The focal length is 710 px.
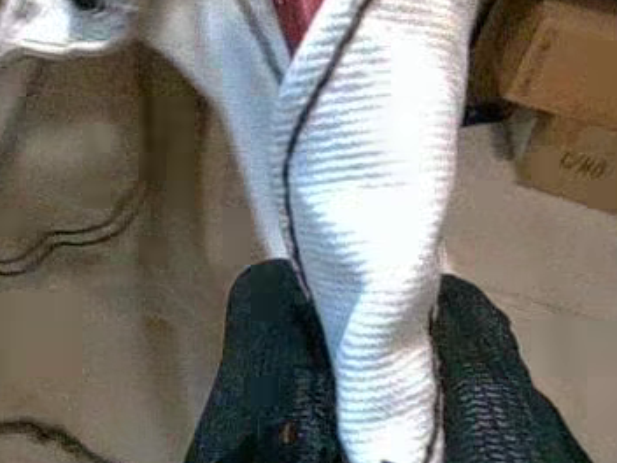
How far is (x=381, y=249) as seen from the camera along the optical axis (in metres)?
0.062

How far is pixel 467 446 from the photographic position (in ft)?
0.193

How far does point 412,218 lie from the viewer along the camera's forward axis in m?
0.065

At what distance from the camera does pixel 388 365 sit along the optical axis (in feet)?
0.197

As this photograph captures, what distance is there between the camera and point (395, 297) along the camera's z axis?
59 mm

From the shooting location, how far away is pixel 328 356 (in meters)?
0.065

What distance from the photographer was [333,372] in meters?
0.064

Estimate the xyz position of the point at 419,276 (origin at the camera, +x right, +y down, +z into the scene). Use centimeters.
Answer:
(0.9, 0.4, 5.9)

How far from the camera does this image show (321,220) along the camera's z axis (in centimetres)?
6.7

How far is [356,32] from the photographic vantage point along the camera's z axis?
0.210 ft
